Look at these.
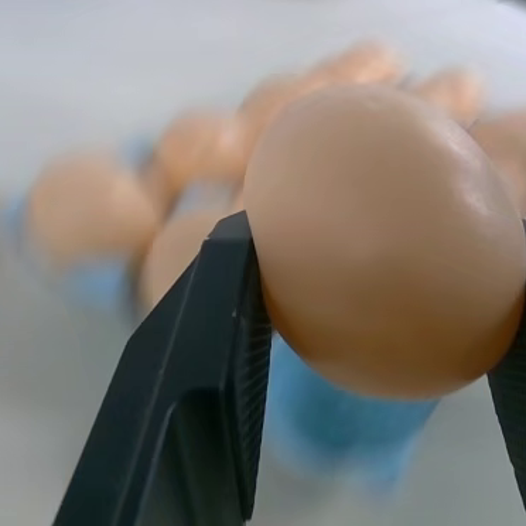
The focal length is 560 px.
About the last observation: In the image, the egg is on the right.
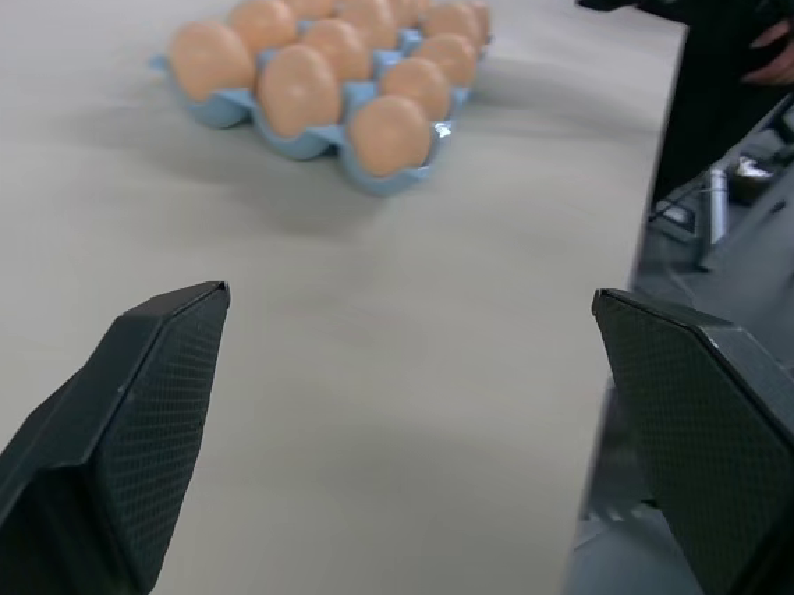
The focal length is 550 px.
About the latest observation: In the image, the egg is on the left.
